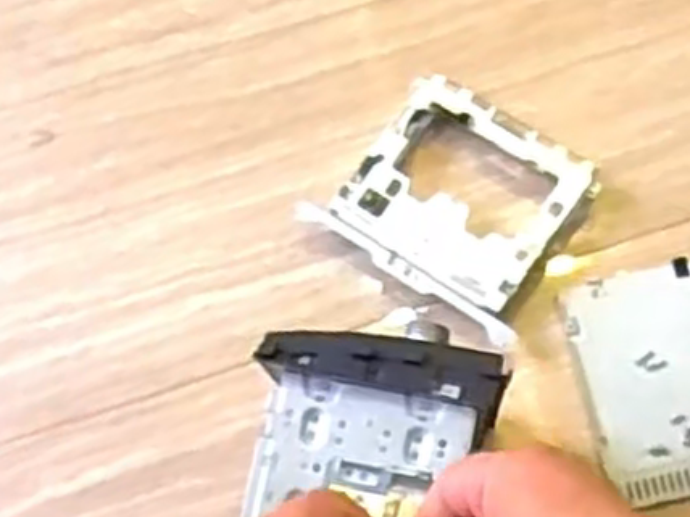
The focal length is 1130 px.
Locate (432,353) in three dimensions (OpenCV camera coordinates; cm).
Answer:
(4.3, 4.6, 53.9)

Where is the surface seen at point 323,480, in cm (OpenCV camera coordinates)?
(-1.0, 10.7, 54.3)

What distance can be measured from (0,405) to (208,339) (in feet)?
0.471

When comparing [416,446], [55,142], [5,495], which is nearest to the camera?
[416,446]

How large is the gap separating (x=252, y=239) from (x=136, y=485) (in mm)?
188

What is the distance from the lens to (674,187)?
777mm

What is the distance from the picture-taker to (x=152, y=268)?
821mm

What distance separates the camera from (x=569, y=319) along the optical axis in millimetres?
757

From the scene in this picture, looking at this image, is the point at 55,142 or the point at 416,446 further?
the point at 55,142

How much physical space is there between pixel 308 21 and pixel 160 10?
0.115 m

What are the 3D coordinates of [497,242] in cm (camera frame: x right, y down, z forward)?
(10.3, -1.1, 75.8)

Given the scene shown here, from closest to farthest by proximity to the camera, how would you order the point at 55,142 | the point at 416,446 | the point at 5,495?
the point at 416,446, the point at 5,495, the point at 55,142

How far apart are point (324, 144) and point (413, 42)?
106 millimetres

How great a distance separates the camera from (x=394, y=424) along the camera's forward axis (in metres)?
0.549

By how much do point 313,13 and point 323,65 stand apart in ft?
0.152

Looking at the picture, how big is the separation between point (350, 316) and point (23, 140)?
0.953 ft

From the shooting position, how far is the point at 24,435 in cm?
77.5

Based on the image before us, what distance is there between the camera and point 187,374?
2.551 feet

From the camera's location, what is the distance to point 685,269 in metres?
0.757

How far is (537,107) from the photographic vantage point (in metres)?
0.818

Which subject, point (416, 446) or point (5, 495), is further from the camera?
point (5, 495)
